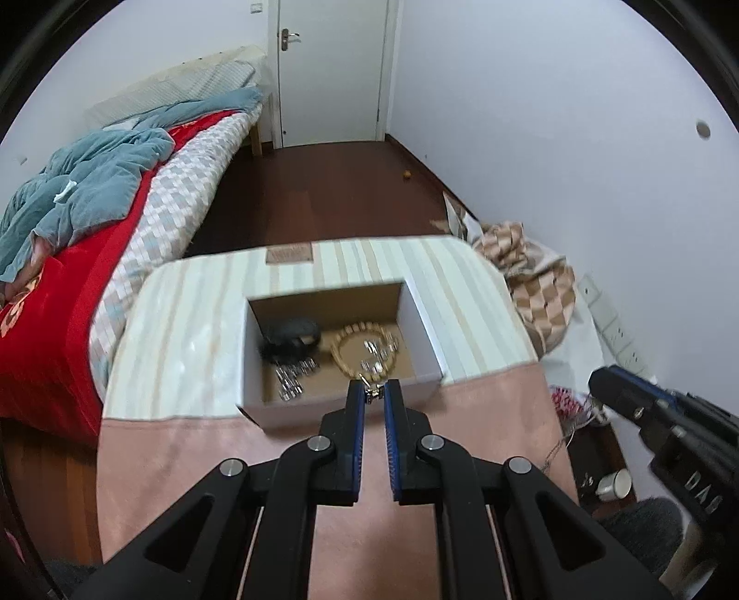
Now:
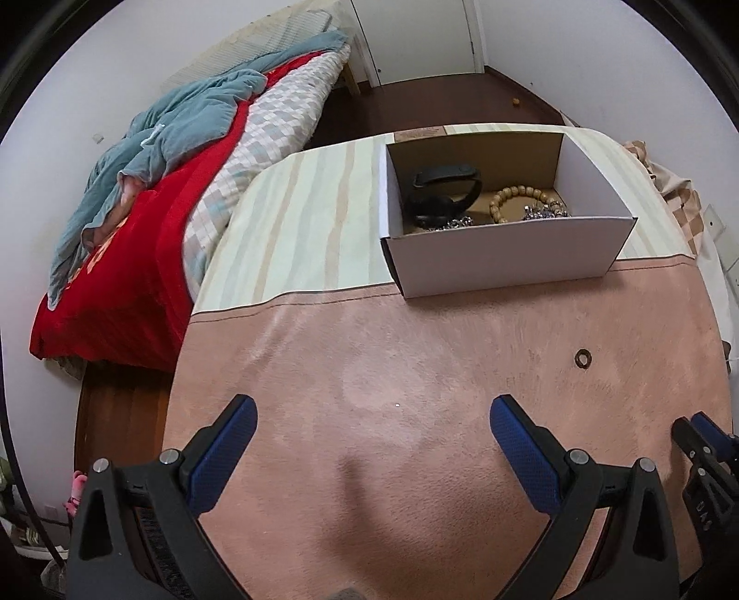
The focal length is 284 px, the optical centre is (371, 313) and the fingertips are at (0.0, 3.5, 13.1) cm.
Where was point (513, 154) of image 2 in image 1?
[356, 301]
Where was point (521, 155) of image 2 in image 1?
[363, 300]
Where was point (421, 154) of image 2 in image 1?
[277, 306]
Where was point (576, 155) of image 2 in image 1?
[410, 303]
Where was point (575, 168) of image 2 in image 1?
[409, 312]
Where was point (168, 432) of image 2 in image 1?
[102, 516]
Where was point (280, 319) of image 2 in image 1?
[174, 437]
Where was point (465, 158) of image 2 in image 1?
[314, 308]
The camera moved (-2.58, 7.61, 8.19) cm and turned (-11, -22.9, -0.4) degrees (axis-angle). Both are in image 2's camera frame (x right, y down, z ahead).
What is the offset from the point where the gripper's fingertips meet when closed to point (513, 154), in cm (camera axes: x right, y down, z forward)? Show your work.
In image 1: (356, 301)
Lens distortion: too large to triangulate
Depth ≈ 21.0 cm
Right of the camera ≈ 13.3 cm
Down from the camera ≈ -14.9 cm
Offset = (right, down, depth) - fingertips = (13.3, -14.9, 21.0) - (0.0, 3.5, 13.1) = (13.3, -18.4, 7.9) cm
Between the fingers? no
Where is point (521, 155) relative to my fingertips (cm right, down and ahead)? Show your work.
In image 1: (363, 300)
Lens distortion: too large to triangulate
Depth ≈ 21.0 cm
Right of the camera ≈ 14.1 cm
Down from the camera ≈ -15.0 cm
Offset = (right, down, depth) - fingertips = (14.1, -15.0, 21.0) - (0.0, 3.5, 13.1) = (14.1, -18.5, 7.9) cm
Between the fingers? no
